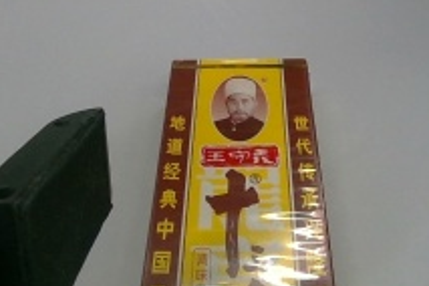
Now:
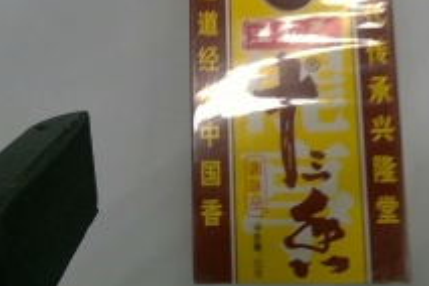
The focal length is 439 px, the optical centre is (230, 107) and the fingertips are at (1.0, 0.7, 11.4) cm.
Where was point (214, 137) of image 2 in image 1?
[168, 231]
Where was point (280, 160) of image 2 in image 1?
[224, 252]
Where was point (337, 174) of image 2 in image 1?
[274, 266]
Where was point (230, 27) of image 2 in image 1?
[192, 149]
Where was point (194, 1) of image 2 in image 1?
[166, 130]
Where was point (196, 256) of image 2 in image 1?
out of view
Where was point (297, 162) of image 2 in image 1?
[239, 254]
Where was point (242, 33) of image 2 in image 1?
[201, 154]
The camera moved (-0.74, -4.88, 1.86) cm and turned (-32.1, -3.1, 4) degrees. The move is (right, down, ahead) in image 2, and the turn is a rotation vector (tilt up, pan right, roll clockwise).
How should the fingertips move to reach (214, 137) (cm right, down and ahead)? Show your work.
In image 1: (168, 231)
Lens distortion: small
Corrected for the turn = (168, 231) rotated by (32.1, 3.1, -4) degrees = (193, -18)
Disparity in y = -18 - 137 = -155 px
Pixels from centre = -18 - 107 = -125 px
Depth = (focal length * move down - pixels from centre * move ahead) / disparity = (439 * (-4.88) - (-125) * 1.86) / (-155) = (-2142.32 - (-232.5)) / (-155) = -1909.82 / (-155) = 12.3 cm
Right of the camera = (x - centre x) * depth / focal length = (214 - 230) * 12.3 / 439 = -0.4 cm
Down from the camera = (y - centre y) * depth / focal length = (137 - 107) * 12.3 / 439 = 0.8 cm
From the fingertips = (right, down, depth) - fingertips = (-0.4, 0.8, 12.3) - (1.0, 0.7, 11.4) = (-1.4, 0.1, 0.9) cm
Between the fingers? maybe
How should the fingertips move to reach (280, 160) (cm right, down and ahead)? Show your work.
In image 1: (224, 252)
Lens distortion: small
Corrected for the turn = (224, 252) rotated by (32.1, 3.1, -4) degrees = (249, -2)
Disparity in y = -2 - 160 = -162 px
Pixels from centre = -2 - 107 = -109 px
Depth = (focal length * move down - pixels from centre * move ahead) / disparity = (439 * (-4.88) - (-109) * 1.86) / (-162) = (-2142.32 - (-202.74)) / (-162) = -1939.58 / (-162) = 12.0 cm
Right of the camera = (x - centre x) * depth / focal length = (280 - 230) * 12.0 / 439 = 1.4 cm
Down from the camera = (y - centre y) * depth / focal length = (160 - 107) * 12.0 / 439 = 1.4 cm
From the fingertips = (right, down, depth) - fingertips = (1.4, 1.4, 12.0) - (1.0, 0.7, 11.4) = (0.4, 0.7, 0.6) cm
Between the fingers? yes
